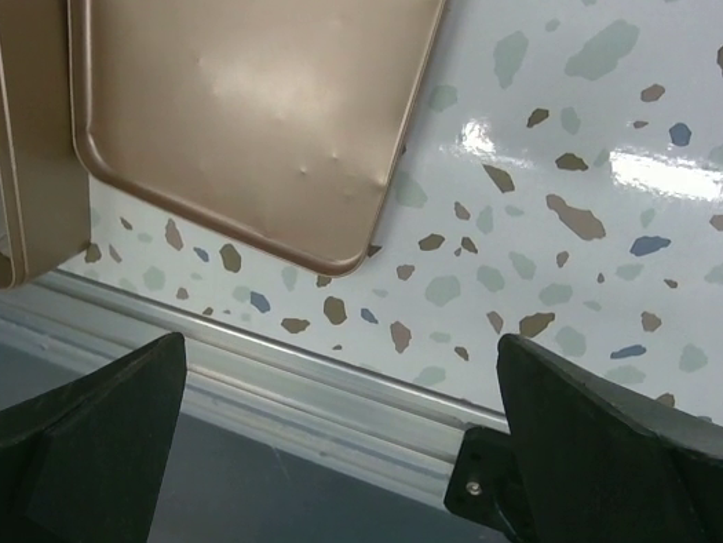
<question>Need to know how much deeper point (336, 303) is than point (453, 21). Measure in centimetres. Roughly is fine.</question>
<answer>8 cm</answer>
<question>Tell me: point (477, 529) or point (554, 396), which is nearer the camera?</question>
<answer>point (554, 396)</answer>
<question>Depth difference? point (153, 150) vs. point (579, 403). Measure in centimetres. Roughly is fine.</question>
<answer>21 cm</answer>
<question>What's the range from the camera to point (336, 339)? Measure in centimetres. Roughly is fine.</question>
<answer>33 cm</answer>
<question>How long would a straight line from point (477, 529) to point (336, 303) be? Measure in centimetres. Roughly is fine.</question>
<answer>18 cm</answer>
